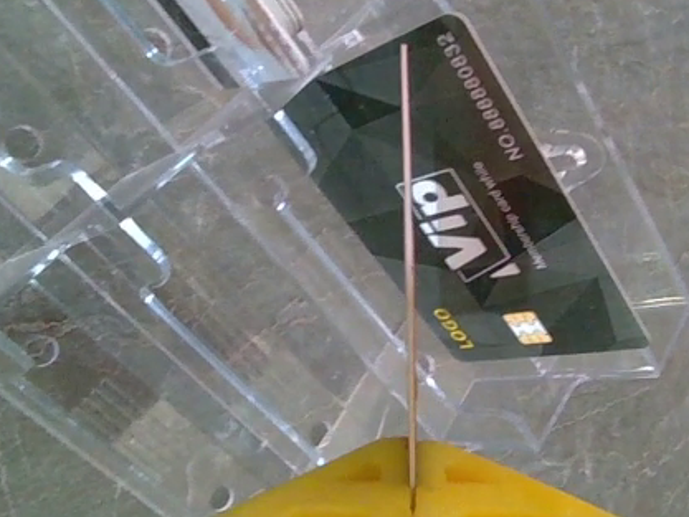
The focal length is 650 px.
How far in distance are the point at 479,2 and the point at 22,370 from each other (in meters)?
0.208

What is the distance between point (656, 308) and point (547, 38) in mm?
159

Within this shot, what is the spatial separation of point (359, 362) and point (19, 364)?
0.322 feet

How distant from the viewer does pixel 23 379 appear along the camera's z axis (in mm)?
156

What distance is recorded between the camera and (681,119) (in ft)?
1.199

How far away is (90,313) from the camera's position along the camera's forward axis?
165mm

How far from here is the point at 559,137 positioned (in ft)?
0.941

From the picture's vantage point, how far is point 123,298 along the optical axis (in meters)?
0.170

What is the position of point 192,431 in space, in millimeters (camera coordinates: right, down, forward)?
(-40, 46, 180)

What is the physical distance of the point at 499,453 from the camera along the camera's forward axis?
0.254 metres

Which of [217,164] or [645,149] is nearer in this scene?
[217,164]

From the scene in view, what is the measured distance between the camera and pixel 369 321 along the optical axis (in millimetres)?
217

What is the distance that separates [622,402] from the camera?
313mm

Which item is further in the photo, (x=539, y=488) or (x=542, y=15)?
(x=542, y=15)

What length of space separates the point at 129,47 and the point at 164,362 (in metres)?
0.082

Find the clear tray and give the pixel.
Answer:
(133,255)

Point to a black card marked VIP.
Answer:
(511, 238)

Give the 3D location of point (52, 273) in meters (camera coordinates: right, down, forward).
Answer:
(-0.068, 0.003, 0.160)

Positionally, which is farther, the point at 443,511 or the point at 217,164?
the point at 217,164
